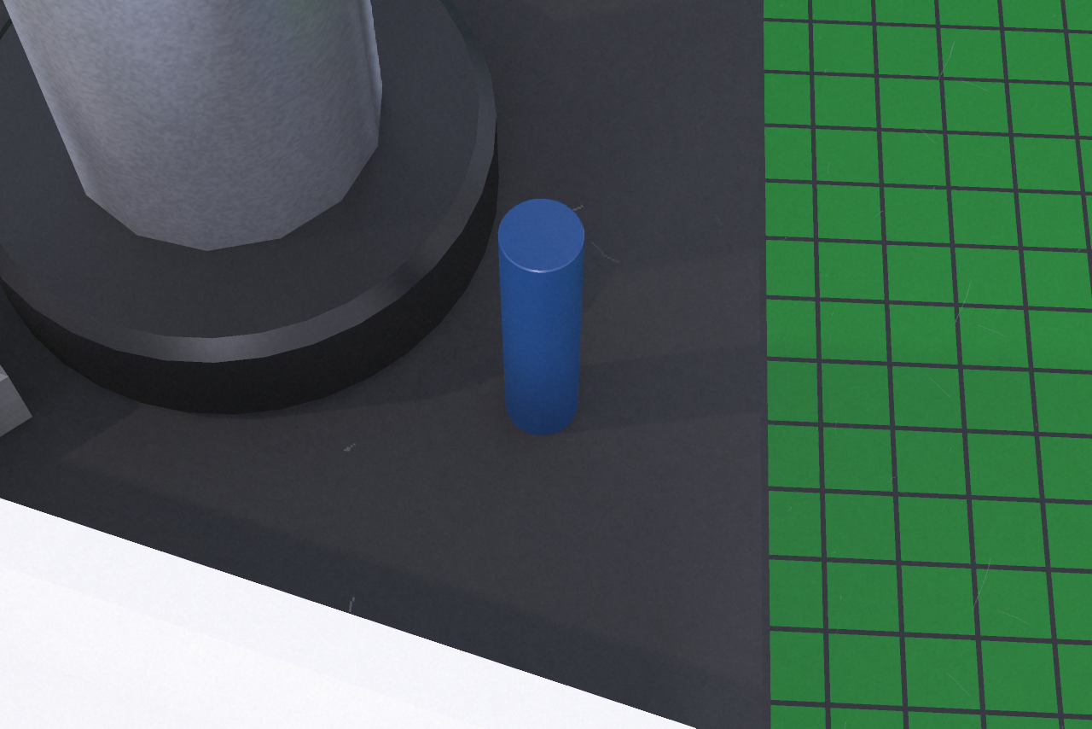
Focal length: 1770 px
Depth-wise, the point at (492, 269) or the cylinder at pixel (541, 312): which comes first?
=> The closer one is the cylinder at pixel (541, 312).
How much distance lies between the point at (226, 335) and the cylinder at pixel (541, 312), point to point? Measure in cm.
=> Around 7.5 centimeters.
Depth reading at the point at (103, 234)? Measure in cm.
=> Looks like 40.4 centimeters.
